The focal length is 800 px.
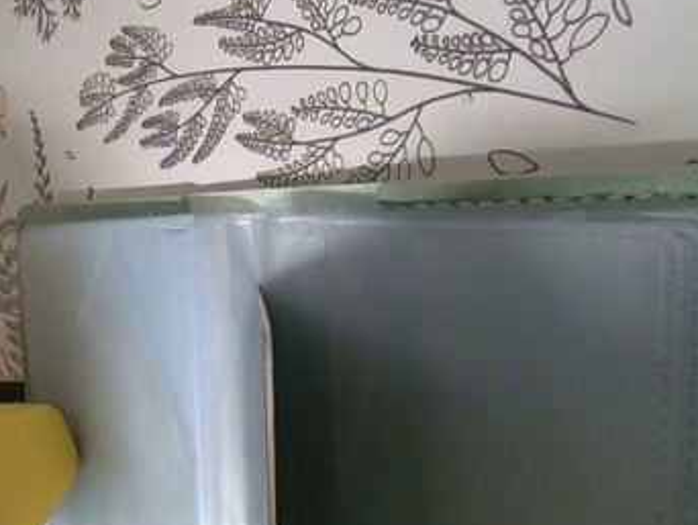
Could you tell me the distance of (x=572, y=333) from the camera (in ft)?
0.299

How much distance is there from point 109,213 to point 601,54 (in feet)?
0.316

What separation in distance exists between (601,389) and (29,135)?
138 mm

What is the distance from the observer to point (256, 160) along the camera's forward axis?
0.129m

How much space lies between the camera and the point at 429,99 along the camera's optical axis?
0.353 ft

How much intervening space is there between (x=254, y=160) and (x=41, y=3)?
7.3 centimetres

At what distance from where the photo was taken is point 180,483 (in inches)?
5.45

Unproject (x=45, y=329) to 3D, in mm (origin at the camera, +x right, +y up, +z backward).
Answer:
(-66, -15, -168)

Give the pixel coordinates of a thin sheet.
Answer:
(268, 427)

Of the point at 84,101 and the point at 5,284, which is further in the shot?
the point at 5,284

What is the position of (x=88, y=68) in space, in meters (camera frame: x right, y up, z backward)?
(-0.052, 0.039, -0.158)

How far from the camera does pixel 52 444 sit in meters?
0.150

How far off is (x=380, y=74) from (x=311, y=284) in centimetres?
3.1

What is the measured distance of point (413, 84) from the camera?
10.9 centimetres

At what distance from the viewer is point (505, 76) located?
101 mm

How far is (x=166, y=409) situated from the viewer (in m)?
0.141

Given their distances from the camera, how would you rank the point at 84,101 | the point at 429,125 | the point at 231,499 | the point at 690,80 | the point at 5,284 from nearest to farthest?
the point at 690,80 < the point at 429,125 < the point at 231,499 < the point at 84,101 < the point at 5,284

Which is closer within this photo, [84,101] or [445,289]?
[445,289]
